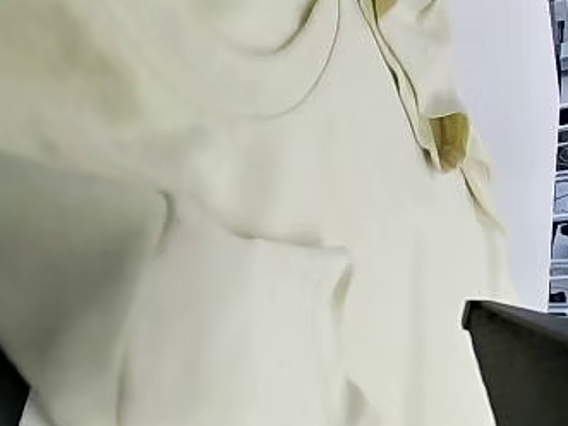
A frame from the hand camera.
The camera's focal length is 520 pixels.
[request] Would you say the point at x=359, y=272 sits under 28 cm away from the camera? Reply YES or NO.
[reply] YES
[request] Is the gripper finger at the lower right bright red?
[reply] No, it's dark grey or black.
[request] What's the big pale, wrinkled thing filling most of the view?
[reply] It's a piece of clothing that looks like a shirt.
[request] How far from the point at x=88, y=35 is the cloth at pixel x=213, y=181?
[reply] 4.1 cm
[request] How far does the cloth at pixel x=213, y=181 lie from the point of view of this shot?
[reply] 12.3 cm
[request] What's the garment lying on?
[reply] It's lying on a plain white surface.
